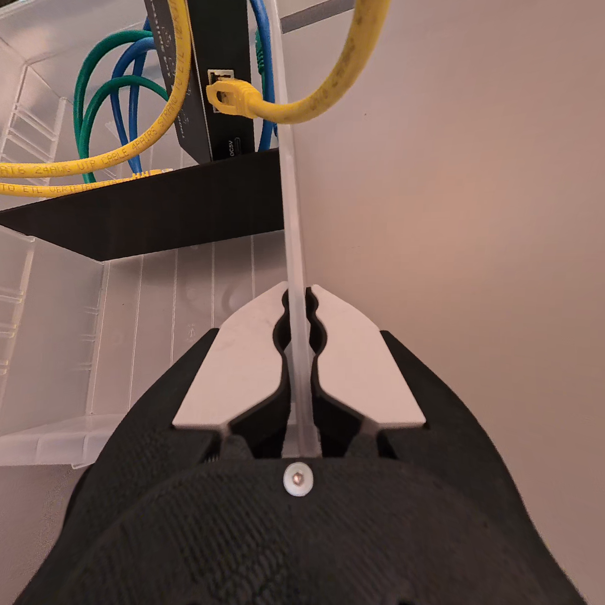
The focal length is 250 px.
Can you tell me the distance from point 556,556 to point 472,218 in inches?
7.69

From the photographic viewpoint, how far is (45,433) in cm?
15.5

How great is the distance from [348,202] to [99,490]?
205 millimetres

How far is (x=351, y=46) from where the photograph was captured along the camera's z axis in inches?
2.52

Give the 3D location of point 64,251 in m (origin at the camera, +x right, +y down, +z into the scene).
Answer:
(-0.188, -0.040, 0.201)

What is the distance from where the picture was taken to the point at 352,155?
21.0 cm

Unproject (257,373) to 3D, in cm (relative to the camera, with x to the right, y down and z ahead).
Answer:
(-1.4, 2.2, 7.8)

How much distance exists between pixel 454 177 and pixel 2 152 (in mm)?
328

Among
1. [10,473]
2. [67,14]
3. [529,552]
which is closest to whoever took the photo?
[529,552]

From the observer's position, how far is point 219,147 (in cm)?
14.2

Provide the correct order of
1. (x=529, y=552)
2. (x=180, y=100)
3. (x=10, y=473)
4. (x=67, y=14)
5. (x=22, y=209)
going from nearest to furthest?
(x=529, y=552) < (x=180, y=100) < (x=22, y=209) < (x=67, y=14) < (x=10, y=473)

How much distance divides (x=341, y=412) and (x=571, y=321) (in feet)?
0.574

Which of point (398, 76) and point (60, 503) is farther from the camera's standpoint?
point (398, 76)

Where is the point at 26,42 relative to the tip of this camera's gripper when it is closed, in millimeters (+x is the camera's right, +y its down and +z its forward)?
(-206, -188, 45)

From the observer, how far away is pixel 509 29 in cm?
21.1

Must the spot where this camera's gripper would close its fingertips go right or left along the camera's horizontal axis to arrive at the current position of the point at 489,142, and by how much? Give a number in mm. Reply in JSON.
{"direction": "right", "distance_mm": 142}

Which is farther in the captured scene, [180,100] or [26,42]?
[26,42]

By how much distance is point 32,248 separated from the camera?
0.598ft

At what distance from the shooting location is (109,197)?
150mm

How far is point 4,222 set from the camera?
0.162 metres

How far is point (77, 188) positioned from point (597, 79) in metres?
0.362

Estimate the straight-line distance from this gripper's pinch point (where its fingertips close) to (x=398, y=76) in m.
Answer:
0.221

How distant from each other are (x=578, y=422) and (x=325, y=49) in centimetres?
35.4

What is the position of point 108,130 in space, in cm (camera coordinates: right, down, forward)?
(-20.0, -17.7, 26.2)

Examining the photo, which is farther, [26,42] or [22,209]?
[26,42]

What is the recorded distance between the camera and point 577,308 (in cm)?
15.4

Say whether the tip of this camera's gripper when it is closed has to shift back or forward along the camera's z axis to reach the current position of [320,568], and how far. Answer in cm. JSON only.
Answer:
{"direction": "back", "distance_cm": 10.5}
